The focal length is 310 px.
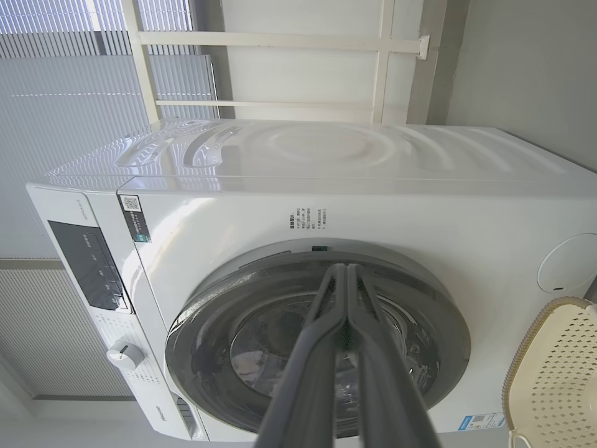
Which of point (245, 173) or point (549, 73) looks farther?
point (549, 73)

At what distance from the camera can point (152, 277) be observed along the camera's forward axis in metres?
0.447

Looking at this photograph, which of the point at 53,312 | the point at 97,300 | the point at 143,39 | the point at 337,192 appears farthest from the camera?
the point at 53,312

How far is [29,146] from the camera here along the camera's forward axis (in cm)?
123.6

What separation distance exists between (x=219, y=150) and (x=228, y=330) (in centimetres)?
27.8

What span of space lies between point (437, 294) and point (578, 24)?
1.719 feet

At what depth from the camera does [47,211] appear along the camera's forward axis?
1.372ft

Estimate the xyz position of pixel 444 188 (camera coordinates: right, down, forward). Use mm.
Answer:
(183, -44, 360)

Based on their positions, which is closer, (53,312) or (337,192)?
(337,192)

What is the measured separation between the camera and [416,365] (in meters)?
0.441

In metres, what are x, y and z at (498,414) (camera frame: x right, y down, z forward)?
(0.415, 0.398, 0.572)

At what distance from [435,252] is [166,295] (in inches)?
15.11

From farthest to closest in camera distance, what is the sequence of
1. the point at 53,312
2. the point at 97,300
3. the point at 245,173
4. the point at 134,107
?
1. the point at 53,312
2. the point at 134,107
3. the point at 97,300
4. the point at 245,173

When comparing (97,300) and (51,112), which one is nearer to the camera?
(97,300)

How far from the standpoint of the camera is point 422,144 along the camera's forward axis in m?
0.523

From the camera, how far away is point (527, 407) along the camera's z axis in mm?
431

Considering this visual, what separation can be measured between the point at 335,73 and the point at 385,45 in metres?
0.189

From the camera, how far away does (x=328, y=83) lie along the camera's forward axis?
40.85 inches

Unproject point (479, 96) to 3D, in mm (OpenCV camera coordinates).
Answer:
(472, -334, 731)

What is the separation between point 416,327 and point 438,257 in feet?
0.330

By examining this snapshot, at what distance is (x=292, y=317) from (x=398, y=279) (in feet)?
0.615

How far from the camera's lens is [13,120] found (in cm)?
119.0

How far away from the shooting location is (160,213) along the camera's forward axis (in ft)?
1.285
